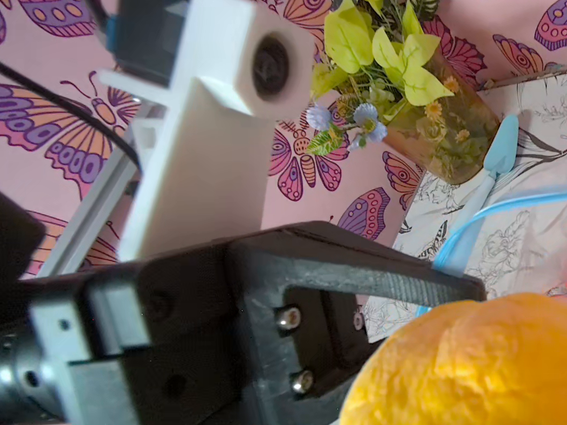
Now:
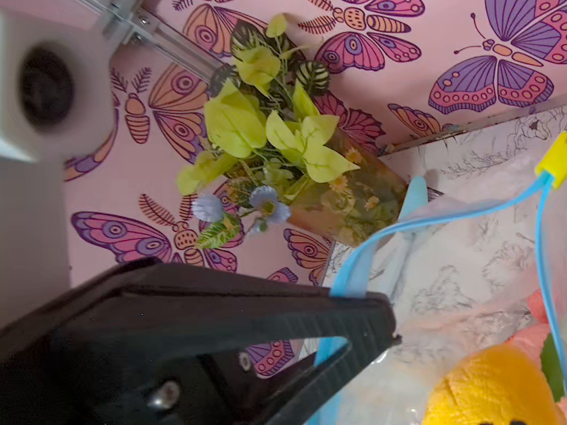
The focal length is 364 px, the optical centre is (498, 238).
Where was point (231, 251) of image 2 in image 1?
[337, 163]
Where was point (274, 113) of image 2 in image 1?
[381, 30]
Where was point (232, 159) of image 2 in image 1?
[343, 74]
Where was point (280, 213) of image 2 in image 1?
[378, 131]
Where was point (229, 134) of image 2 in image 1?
[342, 48]
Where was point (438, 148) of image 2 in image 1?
[537, 87]
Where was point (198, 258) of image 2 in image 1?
[311, 165]
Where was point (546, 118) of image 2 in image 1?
out of view
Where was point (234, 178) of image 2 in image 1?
[344, 93]
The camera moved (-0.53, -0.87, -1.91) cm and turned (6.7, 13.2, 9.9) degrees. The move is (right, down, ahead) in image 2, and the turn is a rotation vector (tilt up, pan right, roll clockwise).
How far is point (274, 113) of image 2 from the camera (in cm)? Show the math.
Match in image 1: (381, 30)
Lens distortion: small, but non-square pixels can throw off triangulation
Estimated depth ≈ 39.6 cm
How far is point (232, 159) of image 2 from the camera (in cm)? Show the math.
Match in image 1: (343, 74)
Lens distortion: small, but non-square pixels can throw off triangulation
Estimated depth ≈ 47.0 cm
